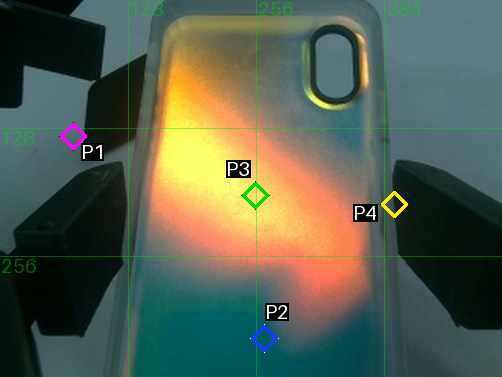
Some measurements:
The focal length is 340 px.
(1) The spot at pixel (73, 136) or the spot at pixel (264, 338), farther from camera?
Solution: The spot at pixel (73, 136)
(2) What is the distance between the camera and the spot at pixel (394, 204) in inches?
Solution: 3.7 inches
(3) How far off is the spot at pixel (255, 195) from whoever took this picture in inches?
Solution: 3.3 inches
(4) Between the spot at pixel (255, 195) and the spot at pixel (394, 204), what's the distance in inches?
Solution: 1.5 inches
